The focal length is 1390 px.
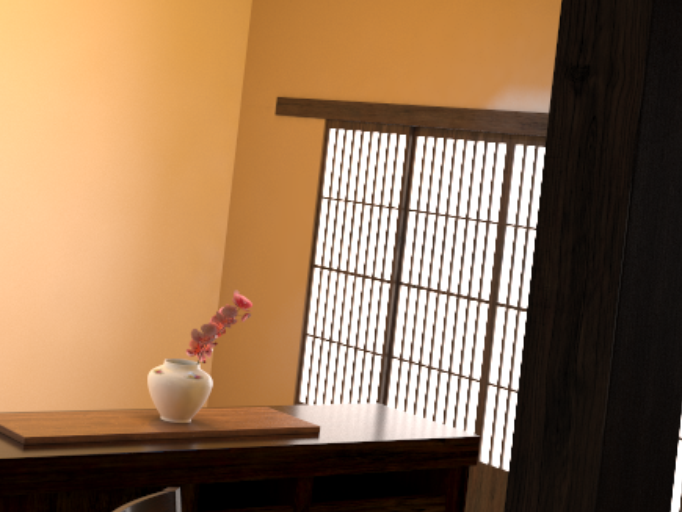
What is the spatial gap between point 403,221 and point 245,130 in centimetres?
144

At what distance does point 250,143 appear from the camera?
814 cm

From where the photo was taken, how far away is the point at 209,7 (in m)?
7.99

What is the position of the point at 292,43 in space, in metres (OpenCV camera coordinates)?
(-0.28, -1.22, 7.87)

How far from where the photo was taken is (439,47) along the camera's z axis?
6.98 m

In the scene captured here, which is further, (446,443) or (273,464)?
(446,443)

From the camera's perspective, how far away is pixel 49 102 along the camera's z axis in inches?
291

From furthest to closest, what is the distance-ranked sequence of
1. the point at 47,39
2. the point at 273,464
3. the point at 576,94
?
the point at 47,39 → the point at 273,464 → the point at 576,94

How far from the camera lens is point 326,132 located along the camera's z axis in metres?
7.64

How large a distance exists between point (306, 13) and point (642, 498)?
6.68m

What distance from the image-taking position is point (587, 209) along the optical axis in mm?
1291

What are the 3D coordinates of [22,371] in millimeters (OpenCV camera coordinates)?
(-1731, 634, 7511)

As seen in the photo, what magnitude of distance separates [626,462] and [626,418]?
0.04 meters

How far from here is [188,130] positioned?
801 centimetres

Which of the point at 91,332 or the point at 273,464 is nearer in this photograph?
the point at 273,464

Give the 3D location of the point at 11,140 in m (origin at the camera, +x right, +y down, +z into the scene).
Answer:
(-1.75, -0.61, 7.28)

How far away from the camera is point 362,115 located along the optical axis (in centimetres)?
738

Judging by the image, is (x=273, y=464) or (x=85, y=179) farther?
(x=85, y=179)

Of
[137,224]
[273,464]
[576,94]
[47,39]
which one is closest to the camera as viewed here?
[576,94]

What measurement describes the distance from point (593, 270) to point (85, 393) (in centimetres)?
676

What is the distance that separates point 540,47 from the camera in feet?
21.3

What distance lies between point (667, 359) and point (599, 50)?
289mm

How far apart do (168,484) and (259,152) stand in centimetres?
449
